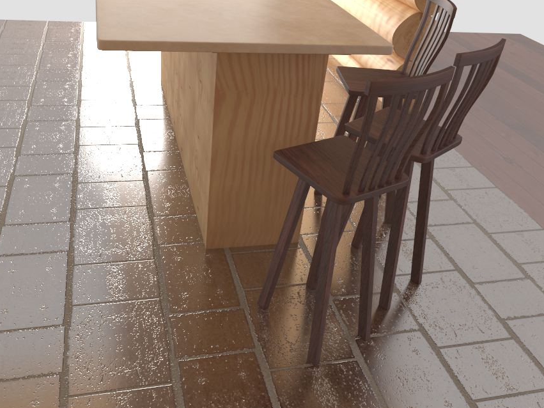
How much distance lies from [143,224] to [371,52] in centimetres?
164

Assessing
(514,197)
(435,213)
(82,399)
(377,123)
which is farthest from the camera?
(514,197)

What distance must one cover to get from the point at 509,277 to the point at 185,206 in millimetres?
1912

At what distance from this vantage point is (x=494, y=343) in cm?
274

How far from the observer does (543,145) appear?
4800 mm

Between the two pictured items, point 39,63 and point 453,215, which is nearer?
point 453,215

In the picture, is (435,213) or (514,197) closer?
(435,213)

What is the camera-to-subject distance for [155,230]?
3.21m

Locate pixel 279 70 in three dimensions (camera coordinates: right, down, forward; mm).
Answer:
(36, -626, 2650)

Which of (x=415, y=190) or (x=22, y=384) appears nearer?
(x=22, y=384)

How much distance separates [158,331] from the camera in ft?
8.42

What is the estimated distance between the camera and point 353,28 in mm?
2524

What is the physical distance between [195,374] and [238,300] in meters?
0.50

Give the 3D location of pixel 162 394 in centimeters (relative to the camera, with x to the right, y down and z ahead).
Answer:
(-44, 76, 229)

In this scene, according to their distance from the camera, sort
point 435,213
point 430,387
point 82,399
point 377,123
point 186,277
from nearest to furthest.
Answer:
point 82,399 → point 430,387 → point 377,123 → point 186,277 → point 435,213

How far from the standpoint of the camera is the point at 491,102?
557 centimetres

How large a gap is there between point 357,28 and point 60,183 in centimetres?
207

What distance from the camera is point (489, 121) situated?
5.12 meters

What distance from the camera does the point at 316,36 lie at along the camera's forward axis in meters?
2.36

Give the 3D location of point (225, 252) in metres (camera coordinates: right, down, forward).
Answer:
(-0.25, 0.26, 3.11)

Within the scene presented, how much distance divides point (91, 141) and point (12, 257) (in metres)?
1.36

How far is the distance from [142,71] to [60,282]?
3.01m

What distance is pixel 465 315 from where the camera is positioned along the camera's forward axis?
114 inches
